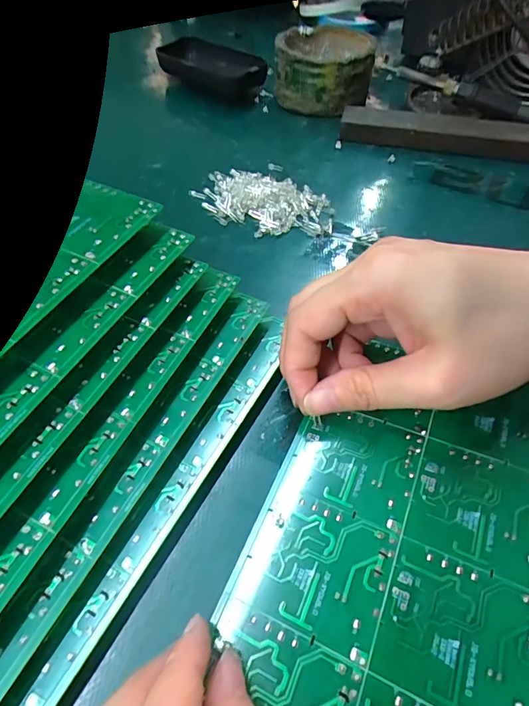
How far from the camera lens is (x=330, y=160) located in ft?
1.047

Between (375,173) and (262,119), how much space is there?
0.381 ft

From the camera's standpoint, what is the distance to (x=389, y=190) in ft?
0.987

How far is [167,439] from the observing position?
0.172m

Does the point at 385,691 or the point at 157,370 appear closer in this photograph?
the point at 385,691

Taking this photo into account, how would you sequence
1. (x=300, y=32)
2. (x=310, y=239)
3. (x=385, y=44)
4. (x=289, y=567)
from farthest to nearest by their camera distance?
(x=385, y=44), (x=300, y=32), (x=310, y=239), (x=289, y=567)

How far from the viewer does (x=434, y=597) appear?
0.476 feet

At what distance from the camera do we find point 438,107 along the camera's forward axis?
1.113ft

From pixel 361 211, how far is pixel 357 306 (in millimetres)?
154

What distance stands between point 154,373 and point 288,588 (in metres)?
0.100

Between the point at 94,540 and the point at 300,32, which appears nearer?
the point at 94,540

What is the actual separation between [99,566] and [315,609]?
0.080 m

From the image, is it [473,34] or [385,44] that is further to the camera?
[385,44]

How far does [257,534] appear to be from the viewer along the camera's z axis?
0.164 meters

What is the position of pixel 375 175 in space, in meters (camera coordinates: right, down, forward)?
(0.083, -0.134, 0.308)

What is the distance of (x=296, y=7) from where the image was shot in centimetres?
47.9

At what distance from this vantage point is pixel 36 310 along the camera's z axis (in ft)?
0.513

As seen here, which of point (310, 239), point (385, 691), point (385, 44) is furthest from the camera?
point (385, 44)

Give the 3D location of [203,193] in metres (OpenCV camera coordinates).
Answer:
(-0.044, -0.115, 0.296)

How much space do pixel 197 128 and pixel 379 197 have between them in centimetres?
16.7

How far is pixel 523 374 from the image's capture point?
0.494ft

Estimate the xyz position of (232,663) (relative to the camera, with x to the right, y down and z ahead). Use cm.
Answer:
(-1.0, 9.9, 13.2)

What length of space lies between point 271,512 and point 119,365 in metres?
0.087
